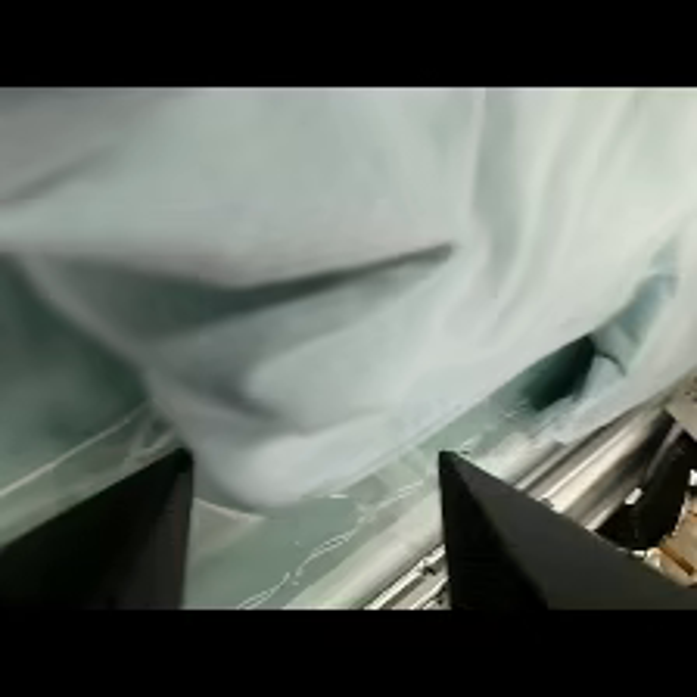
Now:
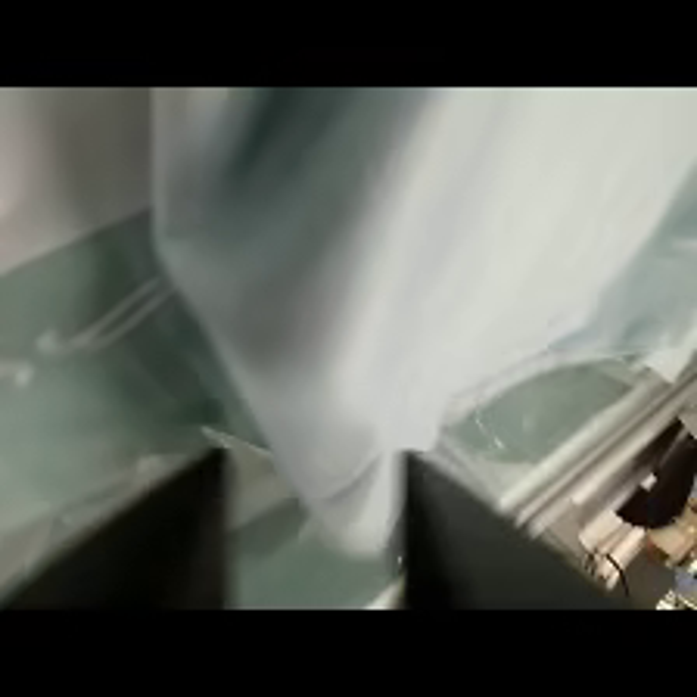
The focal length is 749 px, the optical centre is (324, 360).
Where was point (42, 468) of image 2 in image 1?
out of view
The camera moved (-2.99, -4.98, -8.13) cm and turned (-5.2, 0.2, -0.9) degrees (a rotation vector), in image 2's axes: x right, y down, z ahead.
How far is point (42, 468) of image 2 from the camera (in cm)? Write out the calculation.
In image 1: out of view, so can't triangulate
Depth by eye ≈ 14.8 cm
